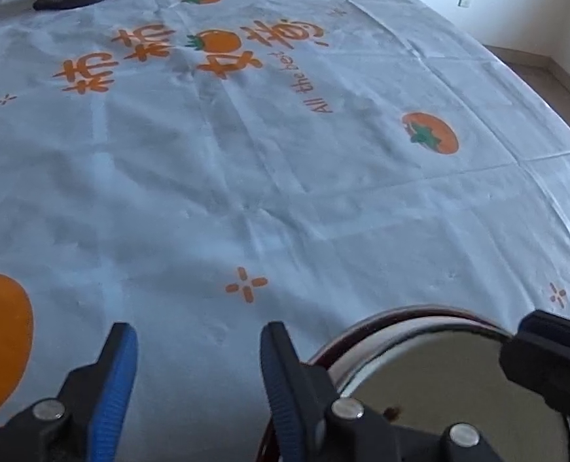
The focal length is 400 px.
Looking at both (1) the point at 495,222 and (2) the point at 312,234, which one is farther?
(1) the point at 495,222

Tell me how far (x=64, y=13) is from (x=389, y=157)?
43.5cm

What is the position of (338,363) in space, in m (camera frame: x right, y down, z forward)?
(0.018, 0.041, 0.121)

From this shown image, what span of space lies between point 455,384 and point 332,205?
0.457 feet

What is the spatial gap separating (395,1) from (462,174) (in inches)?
15.56

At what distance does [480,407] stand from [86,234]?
0.218 meters

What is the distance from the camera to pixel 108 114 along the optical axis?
27.6 centimetres

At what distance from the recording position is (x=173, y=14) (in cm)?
40.7

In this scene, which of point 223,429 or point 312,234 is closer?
point 223,429

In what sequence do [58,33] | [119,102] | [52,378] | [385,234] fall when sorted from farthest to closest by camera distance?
[58,33] → [119,102] → [385,234] → [52,378]

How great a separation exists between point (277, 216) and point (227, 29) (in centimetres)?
26.2

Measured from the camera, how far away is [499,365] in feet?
0.436

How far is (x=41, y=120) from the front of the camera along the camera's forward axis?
10.44 inches

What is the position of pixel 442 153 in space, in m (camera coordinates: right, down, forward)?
(0.129, -0.061, 0.301)

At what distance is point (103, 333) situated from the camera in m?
0.174

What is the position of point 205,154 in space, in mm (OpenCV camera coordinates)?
(-52, -51, 260)

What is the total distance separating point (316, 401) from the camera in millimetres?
84

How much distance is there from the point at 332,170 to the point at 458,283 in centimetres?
11.0

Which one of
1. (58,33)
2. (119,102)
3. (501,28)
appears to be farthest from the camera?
(501,28)

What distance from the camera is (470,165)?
0.299 m

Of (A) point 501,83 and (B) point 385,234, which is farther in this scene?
(A) point 501,83

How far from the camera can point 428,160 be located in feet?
0.958

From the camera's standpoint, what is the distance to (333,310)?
8.00 inches
